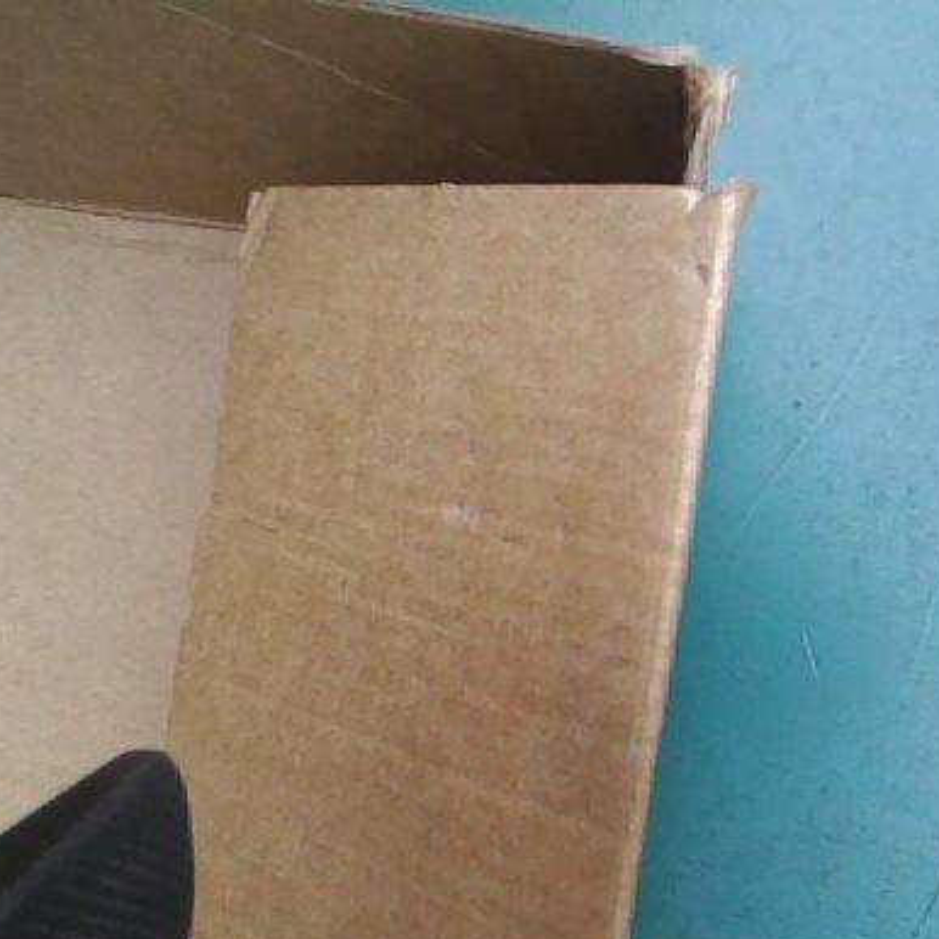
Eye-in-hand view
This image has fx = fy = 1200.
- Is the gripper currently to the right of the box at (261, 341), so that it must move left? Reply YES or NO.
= YES
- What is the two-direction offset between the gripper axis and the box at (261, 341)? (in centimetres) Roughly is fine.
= left: 5, up: 3
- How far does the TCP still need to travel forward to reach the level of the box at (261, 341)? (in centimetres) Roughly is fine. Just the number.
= 9
